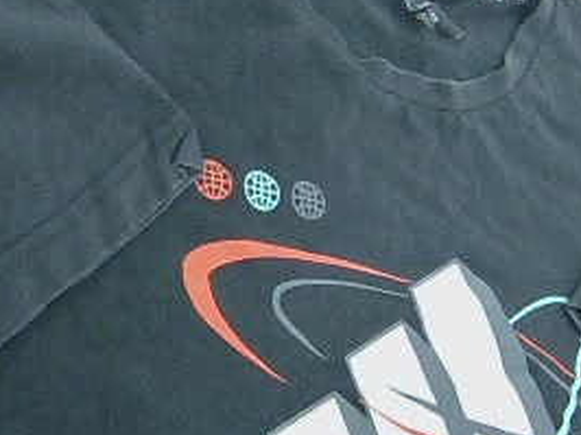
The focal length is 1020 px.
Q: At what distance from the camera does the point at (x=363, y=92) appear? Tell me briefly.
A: Estimated at 47.0 cm.
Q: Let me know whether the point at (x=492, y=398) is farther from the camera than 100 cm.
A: nope
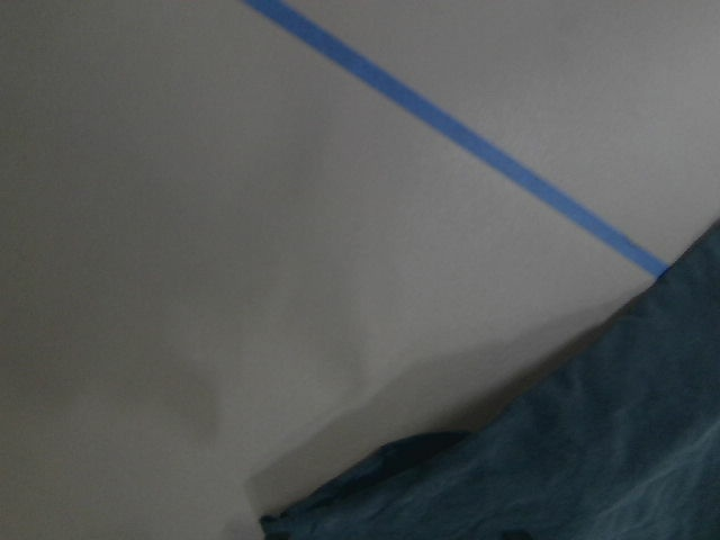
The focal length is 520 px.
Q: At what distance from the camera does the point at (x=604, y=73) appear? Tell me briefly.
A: Estimated at 26.4 cm.
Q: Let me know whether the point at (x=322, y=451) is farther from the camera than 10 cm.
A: yep
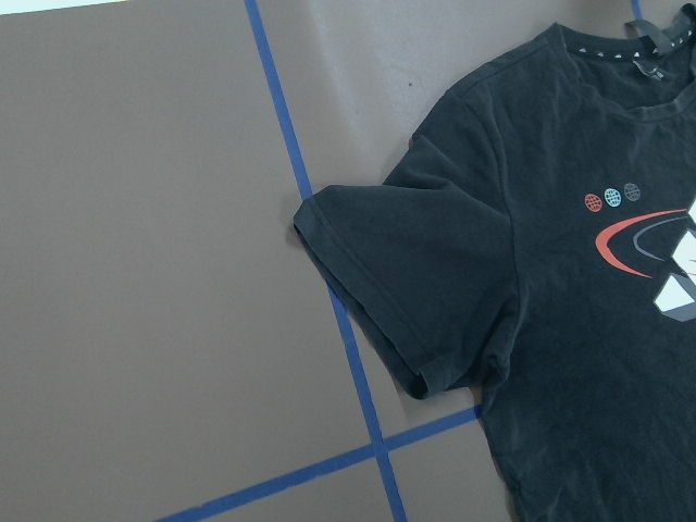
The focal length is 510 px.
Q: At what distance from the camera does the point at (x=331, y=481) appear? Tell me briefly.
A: Estimated at 36.9 cm.
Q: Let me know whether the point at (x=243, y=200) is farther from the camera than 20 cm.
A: yep
